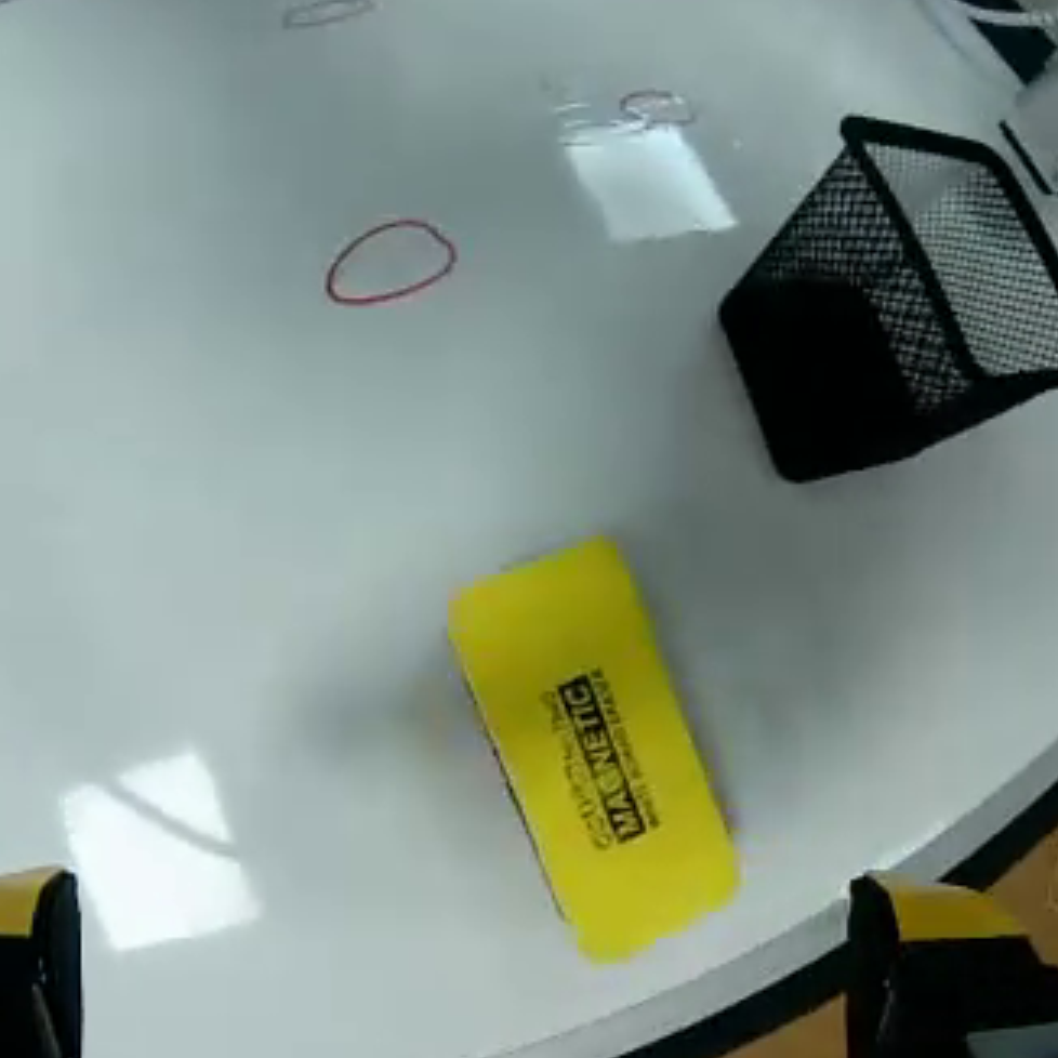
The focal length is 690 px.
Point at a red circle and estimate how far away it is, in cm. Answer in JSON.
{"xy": [394, 225], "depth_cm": 21.3}
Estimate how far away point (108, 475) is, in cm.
19.5
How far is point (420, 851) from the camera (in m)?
0.189
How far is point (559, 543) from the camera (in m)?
0.203
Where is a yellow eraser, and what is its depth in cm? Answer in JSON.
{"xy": [553, 637], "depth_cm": 17.4}
